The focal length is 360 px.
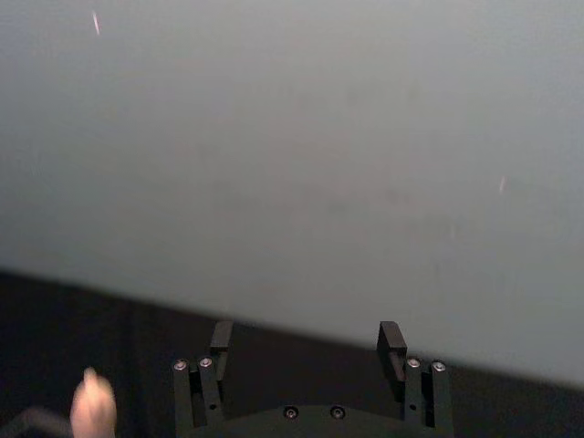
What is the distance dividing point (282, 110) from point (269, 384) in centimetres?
28.4

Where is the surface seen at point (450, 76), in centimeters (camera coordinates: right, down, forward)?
(14.1, -12.6, 31.5)

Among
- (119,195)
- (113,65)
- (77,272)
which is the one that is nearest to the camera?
(113,65)

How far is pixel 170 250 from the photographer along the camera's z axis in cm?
48.0

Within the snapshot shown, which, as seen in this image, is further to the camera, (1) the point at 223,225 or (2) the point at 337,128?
(1) the point at 223,225

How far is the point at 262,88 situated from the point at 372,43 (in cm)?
11.7

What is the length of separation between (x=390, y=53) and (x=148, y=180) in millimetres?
317

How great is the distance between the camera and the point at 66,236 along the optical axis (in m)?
0.53

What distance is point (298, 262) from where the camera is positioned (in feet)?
1.40

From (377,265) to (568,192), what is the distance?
0.19 m

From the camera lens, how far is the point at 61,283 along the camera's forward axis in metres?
0.55

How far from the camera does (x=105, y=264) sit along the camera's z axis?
0.53 metres

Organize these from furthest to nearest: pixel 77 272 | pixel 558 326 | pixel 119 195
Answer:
pixel 77 272
pixel 119 195
pixel 558 326

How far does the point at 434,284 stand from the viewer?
384 mm

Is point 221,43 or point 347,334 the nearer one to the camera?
point 221,43

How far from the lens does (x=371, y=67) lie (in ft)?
1.09

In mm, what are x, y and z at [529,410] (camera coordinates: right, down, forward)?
(226, 180, 336)

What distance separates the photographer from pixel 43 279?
22.03 inches

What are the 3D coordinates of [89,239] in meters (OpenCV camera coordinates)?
(-0.291, 0.030, 0.518)

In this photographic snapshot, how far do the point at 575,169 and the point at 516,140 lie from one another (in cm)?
5.5

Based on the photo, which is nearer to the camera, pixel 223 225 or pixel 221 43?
pixel 221 43

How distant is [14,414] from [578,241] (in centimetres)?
55.1

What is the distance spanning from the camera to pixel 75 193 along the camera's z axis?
49.8 centimetres
